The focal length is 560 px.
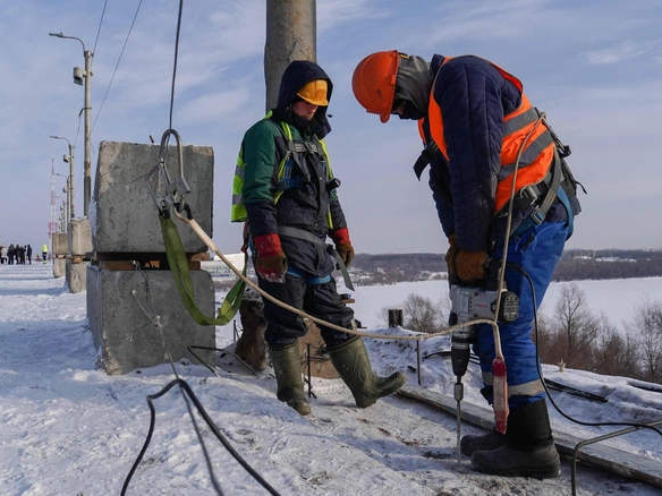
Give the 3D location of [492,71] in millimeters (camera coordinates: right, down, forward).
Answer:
(671, -733, 2338)

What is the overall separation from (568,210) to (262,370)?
240 centimetres

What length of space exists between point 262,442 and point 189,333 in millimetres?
1555

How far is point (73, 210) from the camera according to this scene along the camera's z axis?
89.3 ft

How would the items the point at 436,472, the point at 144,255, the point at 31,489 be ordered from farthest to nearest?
1. the point at 144,255
2. the point at 436,472
3. the point at 31,489

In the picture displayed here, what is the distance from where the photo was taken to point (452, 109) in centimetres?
227

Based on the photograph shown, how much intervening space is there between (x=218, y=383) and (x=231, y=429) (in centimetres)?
78

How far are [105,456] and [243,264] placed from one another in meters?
1.55

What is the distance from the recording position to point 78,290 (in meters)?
12.4

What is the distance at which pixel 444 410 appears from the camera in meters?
3.25

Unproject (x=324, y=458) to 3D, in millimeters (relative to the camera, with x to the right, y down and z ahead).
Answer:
(-24, 803, 2135)

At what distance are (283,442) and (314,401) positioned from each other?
1.19m

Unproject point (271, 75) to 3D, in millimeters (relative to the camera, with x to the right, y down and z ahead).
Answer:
(-475, -1379, 4447)

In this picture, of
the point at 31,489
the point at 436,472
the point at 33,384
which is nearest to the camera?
the point at 31,489

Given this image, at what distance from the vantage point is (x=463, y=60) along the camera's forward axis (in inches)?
91.9

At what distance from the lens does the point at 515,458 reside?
2.28 m

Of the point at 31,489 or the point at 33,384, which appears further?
the point at 33,384

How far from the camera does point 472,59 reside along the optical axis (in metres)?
2.36

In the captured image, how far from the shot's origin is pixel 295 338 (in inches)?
123

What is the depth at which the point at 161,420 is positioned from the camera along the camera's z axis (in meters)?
2.41

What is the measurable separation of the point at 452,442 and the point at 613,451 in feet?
2.31

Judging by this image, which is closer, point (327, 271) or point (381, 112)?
point (381, 112)

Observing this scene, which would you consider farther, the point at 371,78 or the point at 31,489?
the point at 371,78
